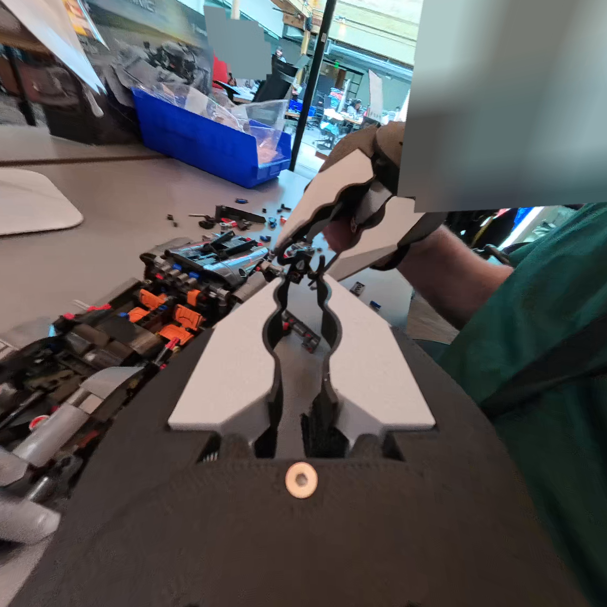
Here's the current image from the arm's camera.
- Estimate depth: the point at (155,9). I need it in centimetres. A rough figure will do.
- About 49 centimetres.
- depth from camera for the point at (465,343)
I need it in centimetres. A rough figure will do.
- The point at (465,343) sits about 24 centimetres away.
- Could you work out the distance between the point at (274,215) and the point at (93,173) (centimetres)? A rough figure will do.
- Best guess: 30 centimetres.
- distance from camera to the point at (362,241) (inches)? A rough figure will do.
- Its depth is about 6 inches.
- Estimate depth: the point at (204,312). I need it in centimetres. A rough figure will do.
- 22 centimetres.
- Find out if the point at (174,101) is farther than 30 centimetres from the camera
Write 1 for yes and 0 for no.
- 1
